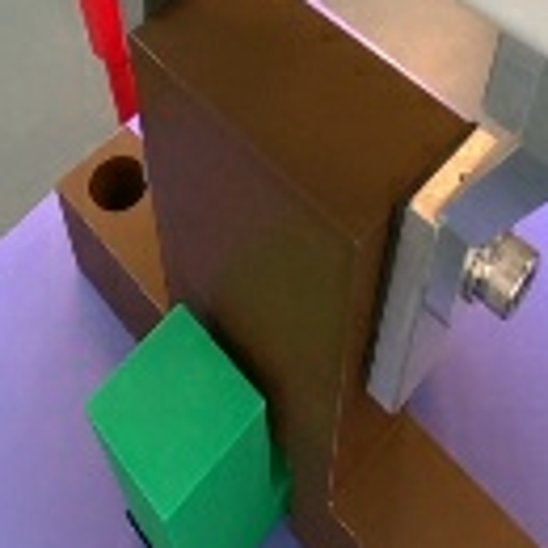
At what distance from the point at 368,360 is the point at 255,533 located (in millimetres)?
61

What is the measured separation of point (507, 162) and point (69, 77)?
12.15 inches

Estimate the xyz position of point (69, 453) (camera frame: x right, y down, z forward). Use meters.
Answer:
(-0.065, 0.042, 0.203)

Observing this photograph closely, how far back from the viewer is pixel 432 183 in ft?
0.387

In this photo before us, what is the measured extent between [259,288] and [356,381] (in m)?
0.026

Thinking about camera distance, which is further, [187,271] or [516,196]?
[187,271]

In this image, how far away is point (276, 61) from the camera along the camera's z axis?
0.449ft

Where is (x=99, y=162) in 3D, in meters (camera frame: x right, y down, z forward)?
(-0.060, -0.029, 0.230)

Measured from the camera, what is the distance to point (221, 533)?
0.162 metres

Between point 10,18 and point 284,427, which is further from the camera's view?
point 10,18

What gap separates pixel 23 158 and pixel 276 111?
0.248 m

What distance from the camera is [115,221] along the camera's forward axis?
0.219m

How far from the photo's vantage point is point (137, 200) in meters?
0.241

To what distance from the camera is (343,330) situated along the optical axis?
0.126m

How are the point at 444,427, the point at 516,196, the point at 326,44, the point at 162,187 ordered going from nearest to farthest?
the point at 516,196
the point at 326,44
the point at 162,187
the point at 444,427

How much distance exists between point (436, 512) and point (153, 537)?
7.3 cm

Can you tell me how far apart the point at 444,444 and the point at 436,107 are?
0.315 feet

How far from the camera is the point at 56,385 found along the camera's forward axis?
0.214 meters

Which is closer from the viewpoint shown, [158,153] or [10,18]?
[158,153]

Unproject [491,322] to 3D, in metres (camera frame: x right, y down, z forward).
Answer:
(0.070, 0.012, 0.218)

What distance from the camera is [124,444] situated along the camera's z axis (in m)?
0.145

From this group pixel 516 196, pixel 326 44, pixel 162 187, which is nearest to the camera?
pixel 516 196

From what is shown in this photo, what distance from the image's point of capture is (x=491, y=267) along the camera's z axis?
0.365 feet
